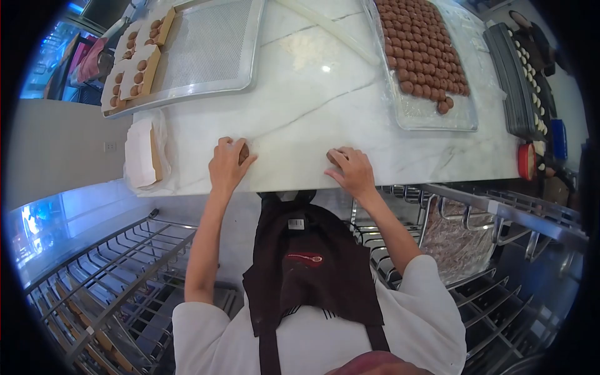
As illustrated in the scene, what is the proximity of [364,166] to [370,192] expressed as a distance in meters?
0.062

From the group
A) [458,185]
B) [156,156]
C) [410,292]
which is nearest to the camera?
[410,292]

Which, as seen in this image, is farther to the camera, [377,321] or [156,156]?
[156,156]

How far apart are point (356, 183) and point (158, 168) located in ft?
1.668

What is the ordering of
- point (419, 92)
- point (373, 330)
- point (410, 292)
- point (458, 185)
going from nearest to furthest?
point (373, 330) < point (410, 292) < point (419, 92) < point (458, 185)

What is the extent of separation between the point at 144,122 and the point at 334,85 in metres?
0.547

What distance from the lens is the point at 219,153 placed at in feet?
1.366

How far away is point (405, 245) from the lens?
366 mm

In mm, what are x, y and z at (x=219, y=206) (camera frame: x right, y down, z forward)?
(-175, 40, 387)

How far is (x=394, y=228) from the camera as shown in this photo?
0.380 m

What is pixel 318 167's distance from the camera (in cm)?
48.2

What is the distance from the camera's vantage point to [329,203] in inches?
53.60

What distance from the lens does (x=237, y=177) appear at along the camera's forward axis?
1.437 ft

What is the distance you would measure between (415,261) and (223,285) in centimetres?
61.2

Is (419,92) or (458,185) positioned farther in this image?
(458,185)

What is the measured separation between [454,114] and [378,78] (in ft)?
1.005

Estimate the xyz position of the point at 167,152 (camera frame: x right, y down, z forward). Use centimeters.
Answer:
(-37.7, -10.1, 43.9)

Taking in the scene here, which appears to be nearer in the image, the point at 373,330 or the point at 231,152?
the point at 373,330

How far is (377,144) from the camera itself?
48.8cm

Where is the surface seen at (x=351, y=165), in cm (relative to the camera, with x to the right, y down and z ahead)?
(11.5, -5.1, 42.7)

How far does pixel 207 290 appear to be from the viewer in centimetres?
33.4

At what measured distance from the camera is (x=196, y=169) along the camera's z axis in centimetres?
49.7

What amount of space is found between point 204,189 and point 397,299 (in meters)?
0.544
